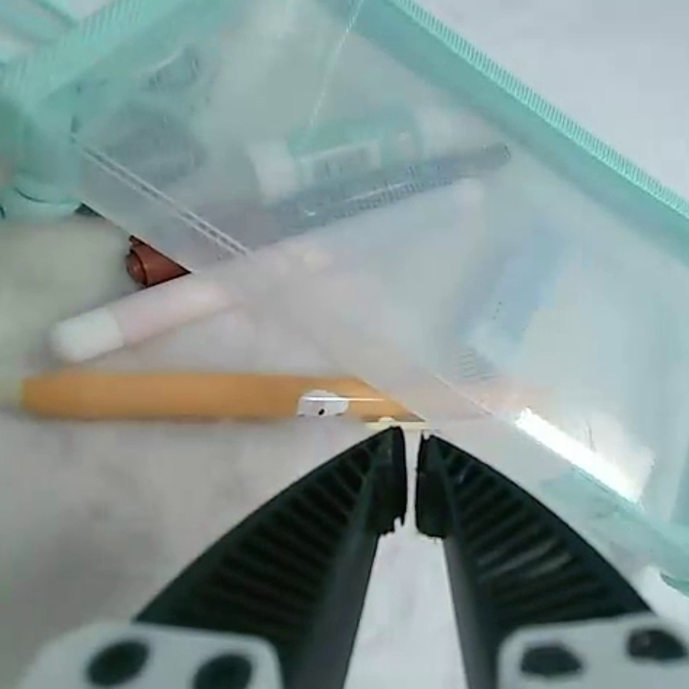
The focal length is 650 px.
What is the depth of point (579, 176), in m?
0.256
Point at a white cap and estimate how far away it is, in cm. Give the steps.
Position in the image: (89, 334)
Opposite edges: (77, 317), (93, 357)
Size in the image = √((93 − 77)² + (357 − 317)²) = 43 px
Actual size ≈ 1.1 cm
Depth = focal length × actual size / size in the image = 650 × 1.1 / 43 = 16.6 cm
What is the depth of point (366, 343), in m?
0.187
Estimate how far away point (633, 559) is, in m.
0.196
